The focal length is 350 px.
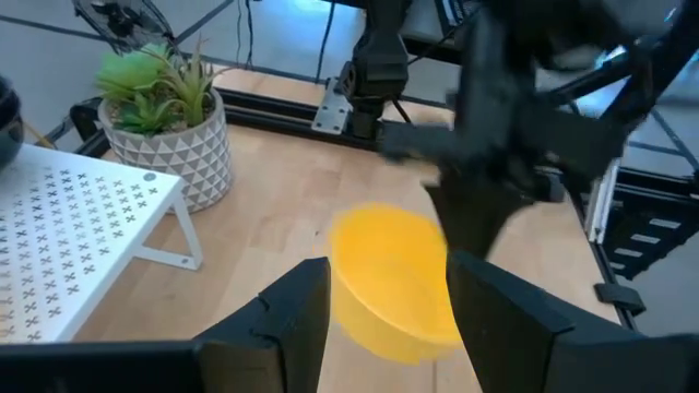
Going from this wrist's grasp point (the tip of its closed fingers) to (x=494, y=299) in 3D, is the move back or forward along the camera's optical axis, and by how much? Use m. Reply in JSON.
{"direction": "back", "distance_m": 0.033}

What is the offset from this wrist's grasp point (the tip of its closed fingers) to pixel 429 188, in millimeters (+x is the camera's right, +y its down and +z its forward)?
(50, -28, 165)

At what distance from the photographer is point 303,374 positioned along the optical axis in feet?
0.245

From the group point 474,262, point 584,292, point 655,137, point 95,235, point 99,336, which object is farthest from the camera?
point 655,137

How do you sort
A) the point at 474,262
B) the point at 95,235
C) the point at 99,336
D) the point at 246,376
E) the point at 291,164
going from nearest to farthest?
the point at 246,376, the point at 474,262, the point at 95,235, the point at 99,336, the point at 291,164

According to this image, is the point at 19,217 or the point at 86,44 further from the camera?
the point at 86,44

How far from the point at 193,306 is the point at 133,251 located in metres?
0.130

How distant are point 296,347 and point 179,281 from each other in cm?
37.6

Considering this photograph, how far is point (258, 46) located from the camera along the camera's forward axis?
254.4 cm

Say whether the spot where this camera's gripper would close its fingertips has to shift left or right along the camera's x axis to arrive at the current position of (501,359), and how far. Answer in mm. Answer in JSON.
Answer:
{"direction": "right", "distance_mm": 22}

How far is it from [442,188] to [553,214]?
371mm

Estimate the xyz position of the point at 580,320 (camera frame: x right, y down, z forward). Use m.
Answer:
(0.041, 0.021, 0.062)

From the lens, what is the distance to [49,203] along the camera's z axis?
28.0 cm

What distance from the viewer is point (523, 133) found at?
24.0 centimetres

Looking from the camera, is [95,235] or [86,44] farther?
[86,44]

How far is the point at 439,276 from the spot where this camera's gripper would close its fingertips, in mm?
186

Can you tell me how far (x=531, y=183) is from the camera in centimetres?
26.5

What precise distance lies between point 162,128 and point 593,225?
58.4 centimetres

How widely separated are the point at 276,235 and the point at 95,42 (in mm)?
2667

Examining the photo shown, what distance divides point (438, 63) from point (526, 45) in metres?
0.658

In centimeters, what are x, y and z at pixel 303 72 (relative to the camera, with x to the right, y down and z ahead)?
(-33.1, -85.9, 236.9)

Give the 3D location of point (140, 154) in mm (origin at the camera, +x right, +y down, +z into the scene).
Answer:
(-227, -49, 376)

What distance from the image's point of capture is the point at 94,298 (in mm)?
235

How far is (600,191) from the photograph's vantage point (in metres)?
0.512

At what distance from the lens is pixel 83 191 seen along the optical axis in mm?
292

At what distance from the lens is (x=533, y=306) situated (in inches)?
2.69
